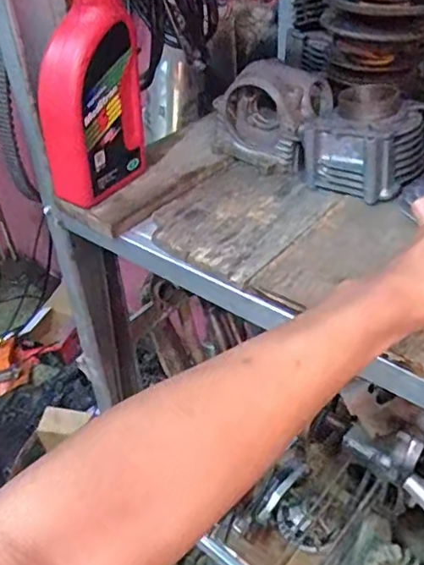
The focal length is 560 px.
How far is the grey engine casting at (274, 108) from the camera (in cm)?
67.3
